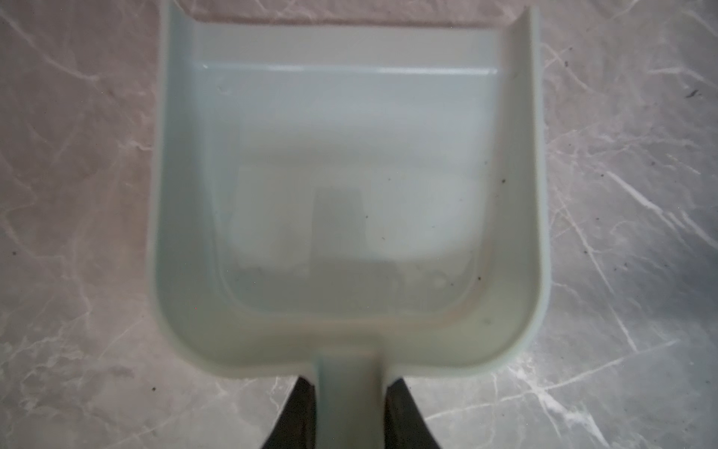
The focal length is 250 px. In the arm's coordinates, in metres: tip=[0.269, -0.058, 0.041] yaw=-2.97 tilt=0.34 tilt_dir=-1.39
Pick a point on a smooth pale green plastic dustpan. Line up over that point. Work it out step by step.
Smooth pale green plastic dustpan: at (350, 229)
Where the gripper would land: (348, 365)
Gap right in the picture ≈ 0.001 m
Gap up in the picture ≈ 0.043 m
Picture right, in the arm's axes = (cos(yaw), sin(yaw)) = (cos(-2.97), sin(-2.97)) = (-0.985, -0.171)
Picture up, in the arm's axes = (-sin(yaw), cos(yaw)) = (0.171, -0.985)
Move = gap right * picture right + gap up * picture up = 0.001 * (-0.985, -0.171) + 0.043 * (0.171, -0.985) = (0.006, -0.043) m
Target = tip + move = (0.269, -0.058) + (0.006, -0.043) = (0.275, -0.101) m
Length of the move = sqrt(0.006^2 + (-0.043)^2) = 0.043 m
Lined up already (within 0.02 m)? 0.043 >= 0.02, so no
